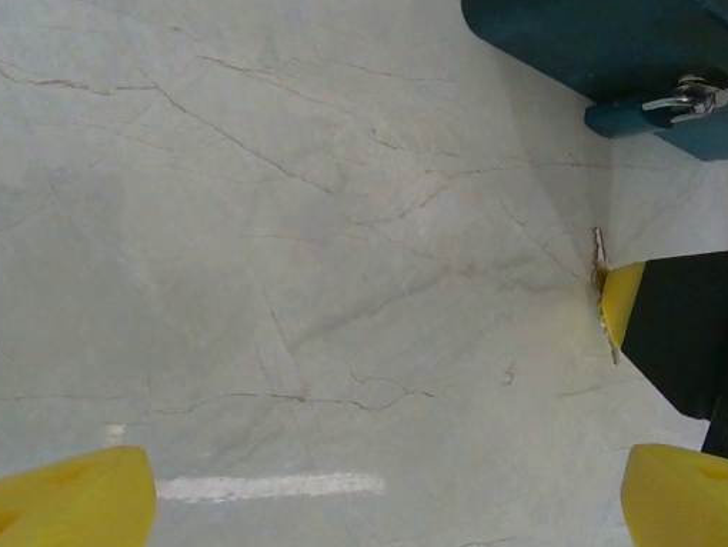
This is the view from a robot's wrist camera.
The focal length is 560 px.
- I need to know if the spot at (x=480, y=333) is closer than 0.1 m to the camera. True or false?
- False.
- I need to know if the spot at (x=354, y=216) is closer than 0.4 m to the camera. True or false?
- True.
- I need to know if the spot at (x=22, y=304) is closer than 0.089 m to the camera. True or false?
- False.
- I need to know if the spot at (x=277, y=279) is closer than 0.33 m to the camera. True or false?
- True.
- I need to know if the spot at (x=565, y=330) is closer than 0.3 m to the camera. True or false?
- True.
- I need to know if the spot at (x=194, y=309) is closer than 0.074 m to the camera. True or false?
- False.
